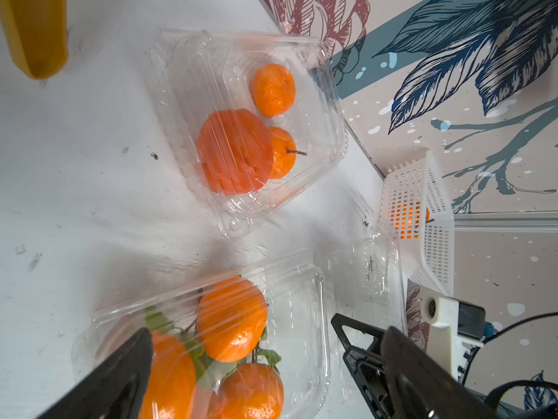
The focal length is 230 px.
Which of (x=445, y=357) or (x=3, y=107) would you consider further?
(x=445, y=357)

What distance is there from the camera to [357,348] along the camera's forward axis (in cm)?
22.7

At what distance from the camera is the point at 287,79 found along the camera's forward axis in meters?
0.288

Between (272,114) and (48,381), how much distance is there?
303mm

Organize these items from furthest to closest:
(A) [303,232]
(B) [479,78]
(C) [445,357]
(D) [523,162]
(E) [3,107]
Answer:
1. (D) [523,162]
2. (B) [479,78]
3. (A) [303,232]
4. (C) [445,357]
5. (E) [3,107]

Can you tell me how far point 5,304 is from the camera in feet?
0.451

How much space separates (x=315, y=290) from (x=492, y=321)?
574 mm

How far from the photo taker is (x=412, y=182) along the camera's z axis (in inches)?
22.07

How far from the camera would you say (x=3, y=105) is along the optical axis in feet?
0.454

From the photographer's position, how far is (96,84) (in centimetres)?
17.5

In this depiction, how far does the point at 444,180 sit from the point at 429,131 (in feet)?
0.645

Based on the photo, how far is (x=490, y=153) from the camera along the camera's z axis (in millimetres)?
537

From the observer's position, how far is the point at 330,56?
41.4 centimetres

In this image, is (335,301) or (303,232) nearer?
(303,232)

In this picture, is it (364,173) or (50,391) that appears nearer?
(50,391)

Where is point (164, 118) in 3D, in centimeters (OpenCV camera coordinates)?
(-10.8, -8.0, 21.4)

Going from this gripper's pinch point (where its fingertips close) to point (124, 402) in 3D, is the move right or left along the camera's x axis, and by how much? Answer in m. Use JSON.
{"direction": "left", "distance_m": 0.047}

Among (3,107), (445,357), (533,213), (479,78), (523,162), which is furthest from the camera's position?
(533,213)

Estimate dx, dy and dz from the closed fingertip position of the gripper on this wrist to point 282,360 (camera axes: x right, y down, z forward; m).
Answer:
(0.009, 0.142, 0.226)

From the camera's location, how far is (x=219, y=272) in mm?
252

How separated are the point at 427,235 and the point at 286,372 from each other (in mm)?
662

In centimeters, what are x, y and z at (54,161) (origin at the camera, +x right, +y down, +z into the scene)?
(-15.8, -3.2, 15.6)

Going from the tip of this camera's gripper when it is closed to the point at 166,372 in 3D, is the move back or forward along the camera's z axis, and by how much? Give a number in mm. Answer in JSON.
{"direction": "forward", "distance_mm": 45}

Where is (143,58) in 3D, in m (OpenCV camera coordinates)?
(-0.122, -0.127, 0.201)

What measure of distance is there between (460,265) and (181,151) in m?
0.846

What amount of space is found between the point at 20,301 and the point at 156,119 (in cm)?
15.8

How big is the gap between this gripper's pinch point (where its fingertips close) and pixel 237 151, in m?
0.142
